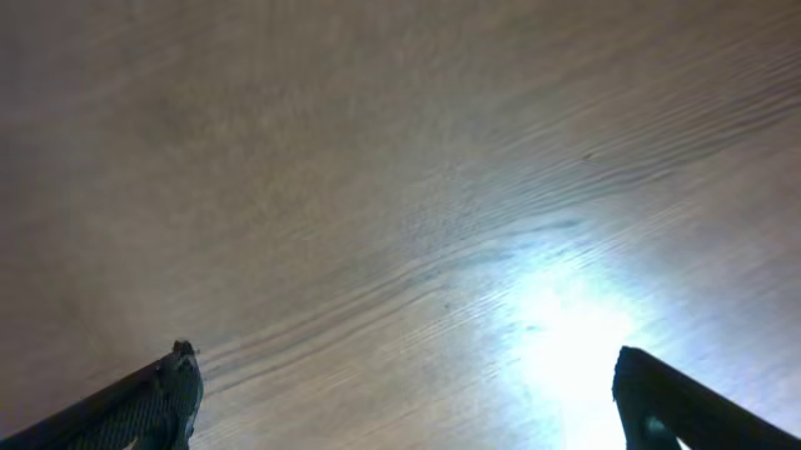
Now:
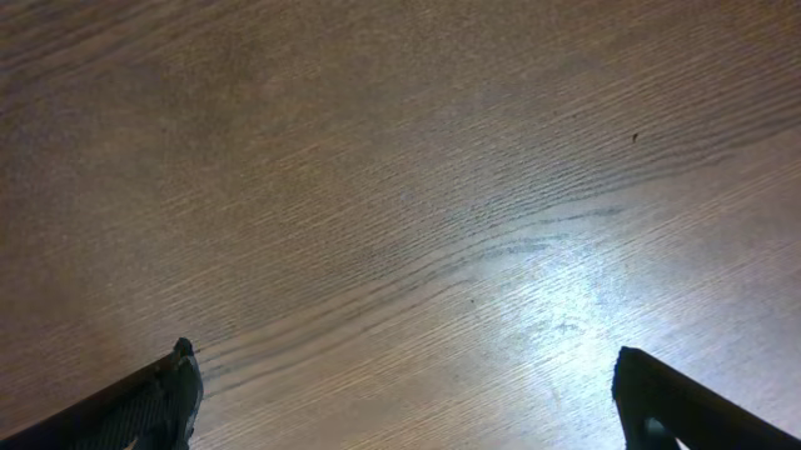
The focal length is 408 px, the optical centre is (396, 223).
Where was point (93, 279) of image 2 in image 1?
[106, 289]
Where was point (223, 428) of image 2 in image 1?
[222, 425]
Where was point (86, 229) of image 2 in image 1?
[102, 245]
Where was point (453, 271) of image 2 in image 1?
[429, 279]
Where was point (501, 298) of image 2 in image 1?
[472, 303]
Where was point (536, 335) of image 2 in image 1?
[506, 337]
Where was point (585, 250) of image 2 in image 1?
[547, 259]
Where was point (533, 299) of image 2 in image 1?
[502, 304]
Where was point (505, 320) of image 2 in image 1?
[477, 323]
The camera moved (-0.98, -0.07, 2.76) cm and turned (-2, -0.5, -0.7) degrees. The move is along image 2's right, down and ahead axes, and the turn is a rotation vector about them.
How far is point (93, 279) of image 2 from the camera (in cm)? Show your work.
Same point in image 1: (106, 289)
Lens distortion: small
Without the rotation = (106, 289) rotated by (2, 0.5, 0.7) degrees = (112, 271)
Shift in x = 112 - 93 = 19 px
Pixels from centre = 112 - 396 = -284 px
Depth = (focal length * move right - pixels from centre * move ahead) / shift = (408 * (-0.98) - (-284) * 2.76) / 19 = (-399.84 - (-783.84)) / 19 = 384 / 19 = 20.2 cm
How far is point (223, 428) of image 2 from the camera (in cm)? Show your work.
Same point in image 1: (222, 425)
Lens distortion: small
Without the rotation = (222, 425) rotated by (2, 0.5, 0.7) degrees = (227, 405)
Shift in y = 405 - 428 = -23 px
Pixels from centre = 405 - 223 = 182 px
Depth = (focal length * move down - pixels from centre * move ahead) / shift = (408 * (-0.07) - 182 * 2.76) / (-23) = (-28.56 - 502.32) / (-23) = -530.88 / (-23) = 23.1 cm
